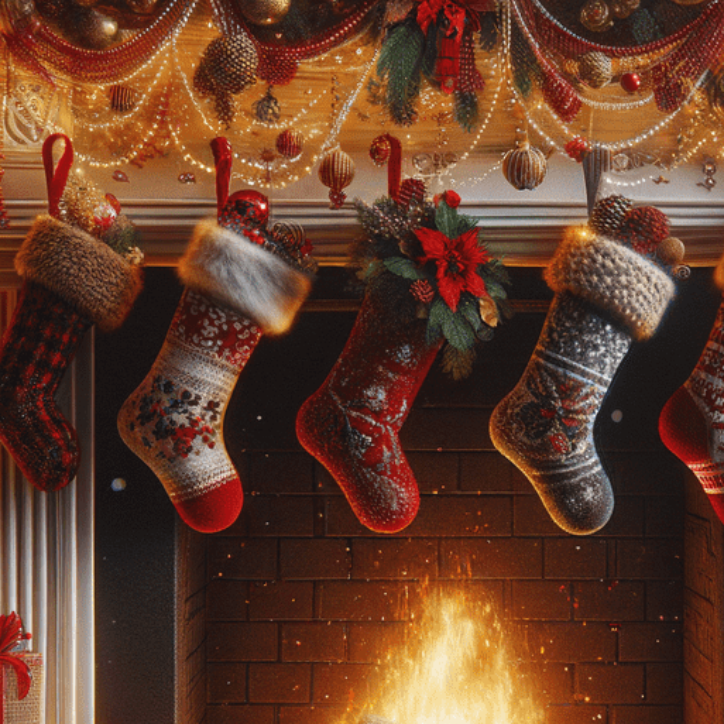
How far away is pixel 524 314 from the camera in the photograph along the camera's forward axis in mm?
2908

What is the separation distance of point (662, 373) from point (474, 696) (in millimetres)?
1045

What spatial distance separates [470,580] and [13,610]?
1.23 m

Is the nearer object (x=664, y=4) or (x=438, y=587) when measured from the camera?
(x=664, y=4)

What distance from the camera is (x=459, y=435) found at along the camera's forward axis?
3038mm

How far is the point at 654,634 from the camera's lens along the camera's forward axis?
302cm

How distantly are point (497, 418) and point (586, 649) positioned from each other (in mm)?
891

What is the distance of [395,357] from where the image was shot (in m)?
2.54

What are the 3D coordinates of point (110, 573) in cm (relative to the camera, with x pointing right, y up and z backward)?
(-63, -53, -273)

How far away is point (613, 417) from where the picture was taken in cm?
297

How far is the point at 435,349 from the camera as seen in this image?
2.53 m

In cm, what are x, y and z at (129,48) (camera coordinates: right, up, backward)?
(-52, 70, -247)

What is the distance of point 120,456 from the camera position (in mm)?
2741

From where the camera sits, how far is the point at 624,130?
2742 millimetres

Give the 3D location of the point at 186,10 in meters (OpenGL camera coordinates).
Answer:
(-0.39, 0.78, -2.44)

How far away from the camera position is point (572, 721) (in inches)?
119

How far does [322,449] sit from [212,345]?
0.37 meters

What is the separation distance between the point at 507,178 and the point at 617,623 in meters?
1.32

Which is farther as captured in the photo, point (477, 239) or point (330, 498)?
point (330, 498)

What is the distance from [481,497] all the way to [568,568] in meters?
0.32
